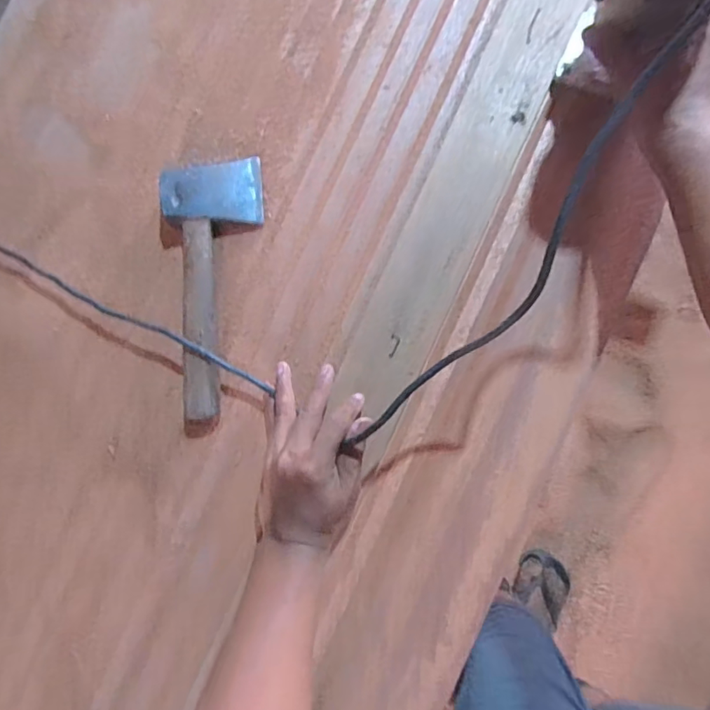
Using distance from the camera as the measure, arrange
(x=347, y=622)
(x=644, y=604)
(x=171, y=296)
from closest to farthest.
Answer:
(x=347, y=622), (x=171, y=296), (x=644, y=604)

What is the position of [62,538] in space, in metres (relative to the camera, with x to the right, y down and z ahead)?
(-0.313, 0.196, 0.535)

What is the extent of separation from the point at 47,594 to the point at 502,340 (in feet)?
1.778

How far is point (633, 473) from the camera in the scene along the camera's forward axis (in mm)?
1169

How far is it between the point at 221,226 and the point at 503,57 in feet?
1.096

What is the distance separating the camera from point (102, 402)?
21.54 inches

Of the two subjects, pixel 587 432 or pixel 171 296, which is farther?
pixel 587 432

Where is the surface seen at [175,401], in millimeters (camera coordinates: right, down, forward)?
(-192, 50, 538)

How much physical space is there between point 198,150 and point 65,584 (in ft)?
1.590

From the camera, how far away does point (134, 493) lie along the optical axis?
0.537 meters

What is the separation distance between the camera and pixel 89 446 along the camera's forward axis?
21.40 inches

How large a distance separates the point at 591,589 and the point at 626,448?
320 mm

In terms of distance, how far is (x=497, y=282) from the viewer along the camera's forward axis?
52.3 centimetres

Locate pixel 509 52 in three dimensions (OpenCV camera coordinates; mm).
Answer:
(155, -305, 519)

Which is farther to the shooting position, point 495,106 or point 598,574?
point 598,574

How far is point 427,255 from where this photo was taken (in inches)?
20.31

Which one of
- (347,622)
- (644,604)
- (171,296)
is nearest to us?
(347,622)

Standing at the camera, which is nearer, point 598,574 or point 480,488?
point 480,488

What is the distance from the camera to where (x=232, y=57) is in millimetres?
555

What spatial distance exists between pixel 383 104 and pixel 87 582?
0.591 metres

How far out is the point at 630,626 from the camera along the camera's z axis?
1.118 m

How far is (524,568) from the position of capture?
1160mm

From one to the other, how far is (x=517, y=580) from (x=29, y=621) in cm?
96.2
